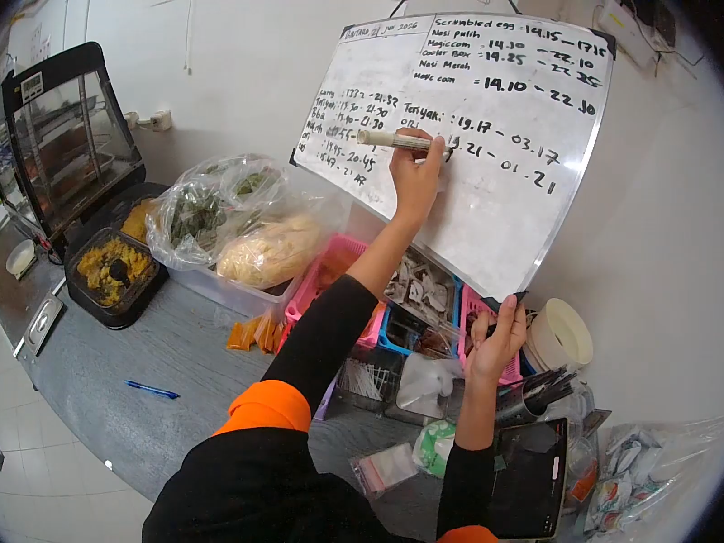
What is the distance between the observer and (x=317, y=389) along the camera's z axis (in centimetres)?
28.5

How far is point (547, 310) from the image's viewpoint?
2.019 feet

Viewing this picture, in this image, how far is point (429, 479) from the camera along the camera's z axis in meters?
0.422

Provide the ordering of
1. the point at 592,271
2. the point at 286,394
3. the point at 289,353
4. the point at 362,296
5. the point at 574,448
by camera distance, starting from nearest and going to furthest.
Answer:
the point at 286,394, the point at 289,353, the point at 362,296, the point at 574,448, the point at 592,271

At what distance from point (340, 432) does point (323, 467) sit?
0.263 ft

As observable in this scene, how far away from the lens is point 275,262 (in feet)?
1.577

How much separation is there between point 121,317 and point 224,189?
0.408 meters

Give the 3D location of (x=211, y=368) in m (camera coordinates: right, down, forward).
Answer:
(-0.308, 0.199, 0.488)

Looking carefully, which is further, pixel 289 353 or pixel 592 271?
pixel 592 271

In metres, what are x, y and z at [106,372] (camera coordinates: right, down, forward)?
(-0.555, 0.216, 0.381)

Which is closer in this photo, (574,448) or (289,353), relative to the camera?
(289,353)

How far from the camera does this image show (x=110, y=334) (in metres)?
0.445

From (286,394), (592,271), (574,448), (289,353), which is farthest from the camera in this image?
(592,271)

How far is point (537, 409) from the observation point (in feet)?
1.518

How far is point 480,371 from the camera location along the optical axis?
261mm

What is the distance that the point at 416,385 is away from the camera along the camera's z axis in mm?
511

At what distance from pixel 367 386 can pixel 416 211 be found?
1.289ft

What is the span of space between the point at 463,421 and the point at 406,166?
0.307m

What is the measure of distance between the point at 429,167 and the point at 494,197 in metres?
0.082

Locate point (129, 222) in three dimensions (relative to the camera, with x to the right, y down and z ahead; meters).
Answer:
(-0.675, -0.155, 0.596)

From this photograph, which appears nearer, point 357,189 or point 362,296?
point 362,296

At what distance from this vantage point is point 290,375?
281 millimetres

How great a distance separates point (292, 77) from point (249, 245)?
644 mm
